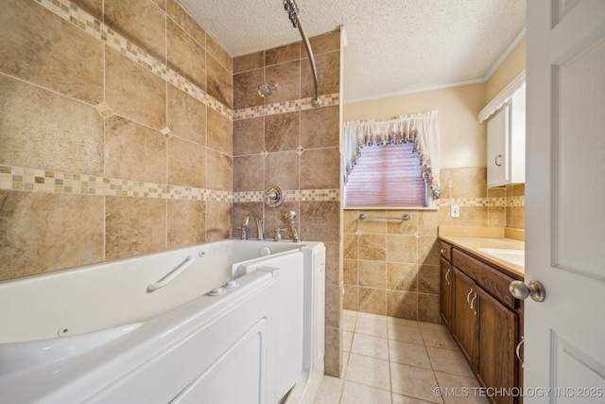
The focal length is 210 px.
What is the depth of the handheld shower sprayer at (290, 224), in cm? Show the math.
Endpoints: (288, 210), (299, 242)
Actual size ≈ 23.6 cm
Size in the image = √((299 − 288)² + (242 − 210)²) = 34 px
Distance = focal length × actual size / size in the image = 210 × 23.6 / 34 = 145.8 cm
